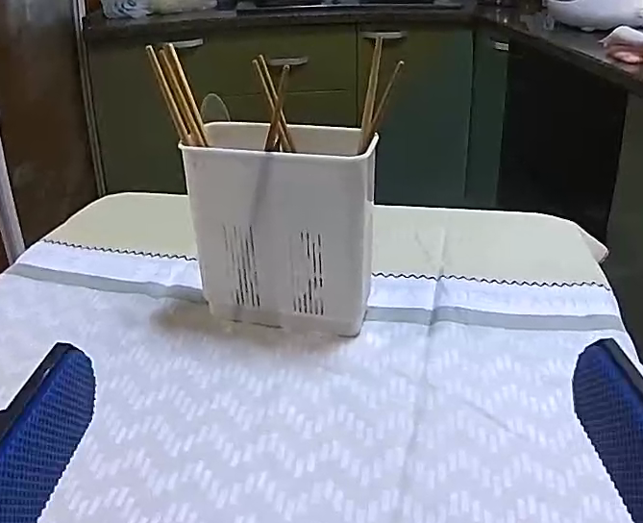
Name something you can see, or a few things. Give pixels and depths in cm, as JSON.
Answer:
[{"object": "white holder", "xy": [280, 218], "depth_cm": 43.5}, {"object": "bench", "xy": [294, 478], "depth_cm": 35.8}]

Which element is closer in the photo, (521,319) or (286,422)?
(286,422)

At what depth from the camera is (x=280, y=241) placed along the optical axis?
1.463 feet

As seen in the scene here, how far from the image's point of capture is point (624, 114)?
3.459 ft

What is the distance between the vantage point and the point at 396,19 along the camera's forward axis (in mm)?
1765

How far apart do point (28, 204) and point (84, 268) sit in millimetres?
903

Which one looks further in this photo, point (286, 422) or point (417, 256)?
point (417, 256)

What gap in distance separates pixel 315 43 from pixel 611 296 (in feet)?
4.872

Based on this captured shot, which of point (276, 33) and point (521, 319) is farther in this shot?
point (276, 33)

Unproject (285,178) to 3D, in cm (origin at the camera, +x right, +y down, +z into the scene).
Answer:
(-2.5, -5.8, 41.5)

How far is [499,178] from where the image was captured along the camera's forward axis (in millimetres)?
1781

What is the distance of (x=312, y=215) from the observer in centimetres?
42.7

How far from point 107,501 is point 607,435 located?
0.325m

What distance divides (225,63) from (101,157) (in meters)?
0.542

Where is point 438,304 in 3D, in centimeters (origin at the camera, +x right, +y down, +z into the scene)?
(10.3, 3.9, 51.6)

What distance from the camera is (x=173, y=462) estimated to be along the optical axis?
36.6cm

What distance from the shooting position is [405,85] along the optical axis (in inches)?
73.87

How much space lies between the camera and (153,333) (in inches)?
19.29
